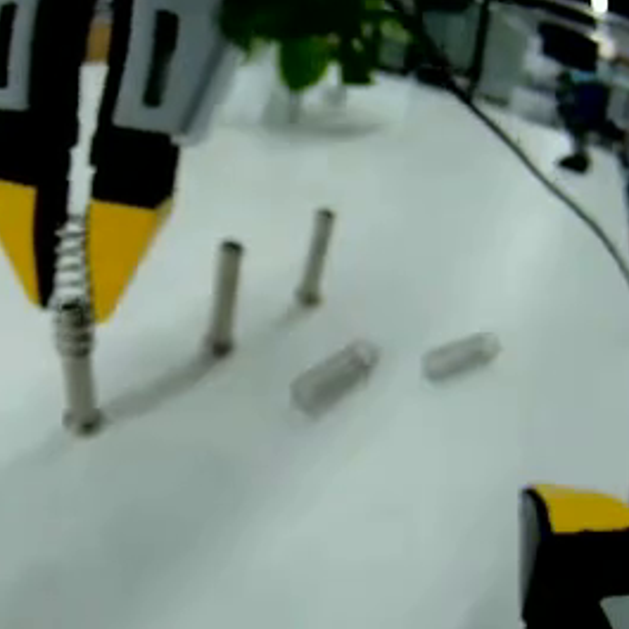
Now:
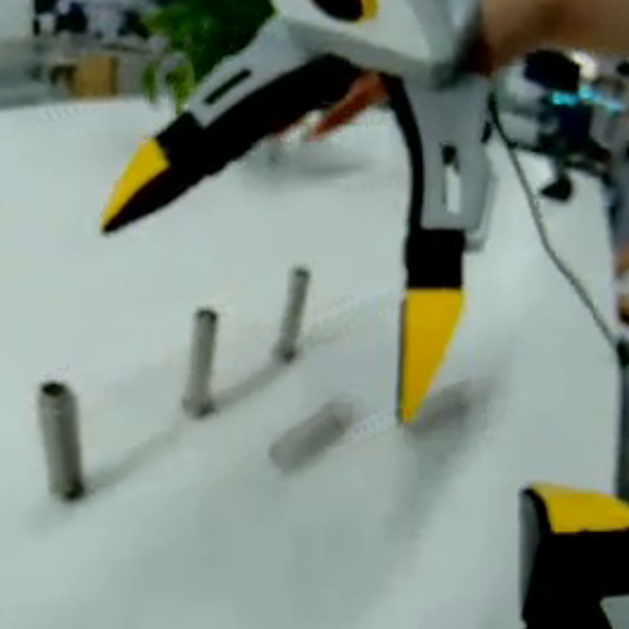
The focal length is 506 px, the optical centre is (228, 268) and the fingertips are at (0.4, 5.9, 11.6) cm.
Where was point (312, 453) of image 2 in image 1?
[333, 397]
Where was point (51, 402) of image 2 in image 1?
[68, 324]
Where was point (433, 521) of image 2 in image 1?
[456, 475]
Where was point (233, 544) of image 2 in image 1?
[253, 487]
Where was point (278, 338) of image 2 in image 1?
[301, 280]
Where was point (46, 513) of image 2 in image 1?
[58, 447]
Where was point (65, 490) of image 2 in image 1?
[80, 419]
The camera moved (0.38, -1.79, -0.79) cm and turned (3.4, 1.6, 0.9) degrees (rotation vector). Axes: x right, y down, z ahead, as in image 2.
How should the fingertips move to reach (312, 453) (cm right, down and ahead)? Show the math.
In image 1: (333, 397)
Lens distortion: too large to triangulate
Estimated depth ≈ 23.5 cm
Right of the camera ≈ 4.1 cm
Down from the camera ≈ 9.1 cm
From the fingertips = (right, down, depth) - fingertips = (4.1, 9.1, 23.5) - (0.4, 5.9, 11.6) = (3.7, 3.2, 11.9) cm
Between the fingers? no
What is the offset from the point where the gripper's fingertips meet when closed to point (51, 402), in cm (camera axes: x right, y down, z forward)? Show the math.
In image 1: (68, 324)
Lens distortion: too large to triangulate
Estimated depth ≈ 16.6 cm
Right of the camera ≈ -6.2 cm
Down from the camera ≈ 4.7 cm
From the fingertips = (right, down, depth) - fingertips = (-6.2, 4.7, 16.6) - (0.4, 5.9, 11.6) = (-6.6, -1.2, 5.0) cm
Between the fingers? no
